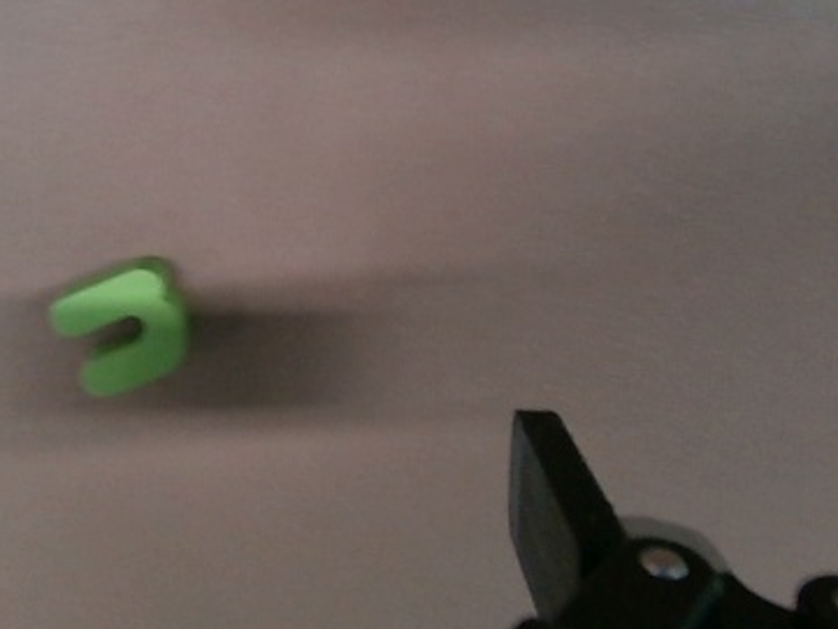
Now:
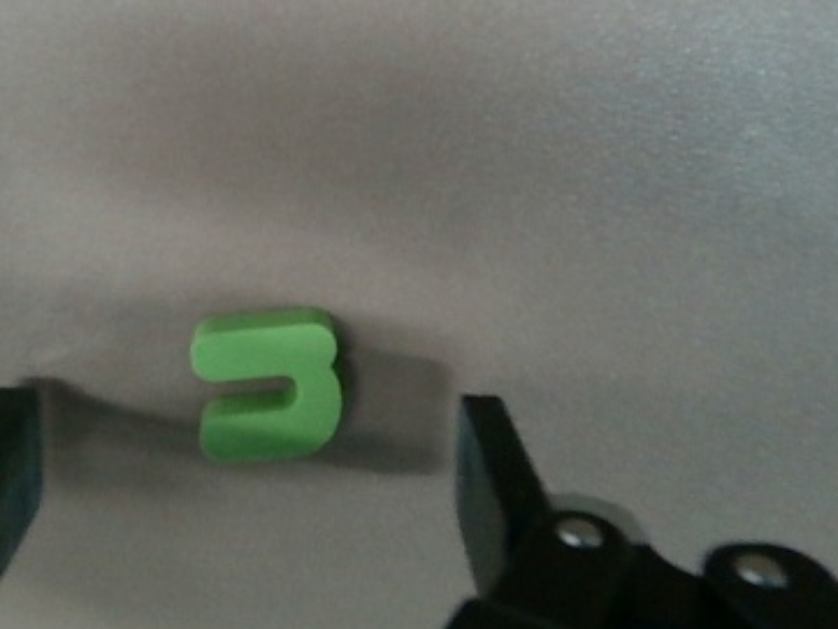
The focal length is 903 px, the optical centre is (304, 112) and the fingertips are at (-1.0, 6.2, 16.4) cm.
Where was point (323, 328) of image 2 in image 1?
[148, 269]
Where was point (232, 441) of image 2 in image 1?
[109, 378]
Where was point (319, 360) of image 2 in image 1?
[151, 296]
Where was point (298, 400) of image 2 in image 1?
[148, 333]
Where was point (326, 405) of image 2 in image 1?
[171, 330]
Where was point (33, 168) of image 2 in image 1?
out of view
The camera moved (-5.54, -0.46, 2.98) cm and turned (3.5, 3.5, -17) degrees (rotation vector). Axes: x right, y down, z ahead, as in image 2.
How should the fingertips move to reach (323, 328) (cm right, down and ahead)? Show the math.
In image 1: (148, 269)
Lens distortion: small
Corrected for the turn = (148, 269) rotated by (-3.5, -3.5, 17) degrees = (41, 266)
Parallax in x = 41 - 323 = -282 px
Pixels from centre = 41 - 304 = -263 px
Depth = (focal length * move right - pixels from centre * move ahead) / parallax = (903 * (-5.54) - (-263) * 2.98) / (-282) = (-5002.62 - (-783.74)) / (-282) = -4218.88 / (-282) = 15.0 cm
Right of the camera = (x - centre x) * depth / focal length = (323 - 304) * 15.0 / 903 = 0.3 cm
Down from the camera = (y - centre y) * depth / focal length = (328 - 112) * 15.0 / 903 = 3.6 cm
From the fingertips = (right, down, depth) - fingertips = (0.3, 3.6, 15.0) - (-1.0, 6.2, 16.4) = (1.3, -2.6, -1.4) cm
Would closing now pinch that exact spot? no
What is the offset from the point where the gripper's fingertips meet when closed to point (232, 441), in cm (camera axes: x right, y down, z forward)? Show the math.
In image 1: (109, 378)
Lens distortion: small
Corrected for the turn = (109, 378) rotated by (-3.5, -3.5, 17) degrees = (-34, 364)
Parallax in x = -34 - 232 = -266 px
Pixels from centre = -34 - 304 = -338 px
Depth = (focal length * move right - pixels from centre * move ahead) / parallax = (903 * (-5.54) - (-338) * 2.98) / (-266) = (-5002.62 - (-1007.24)) / (-266) = -3995.38 / (-266) = 15.0 cm
Right of the camera = (x - centre x) * depth / focal length = (232 - 304) * 15.0 / 903 = -1.2 cm
Down from the camera = (y - centre y) * depth / focal length = (441 - 112) * 15.0 / 903 = 5.5 cm
From the fingertips = (right, down, depth) - fingertips = (-1.2, 5.5, 15.0) - (-1.0, 6.2, 16.4) = (-0.2, -0.7, -1.4) cm
Would closing now pinch that exact spot? yes
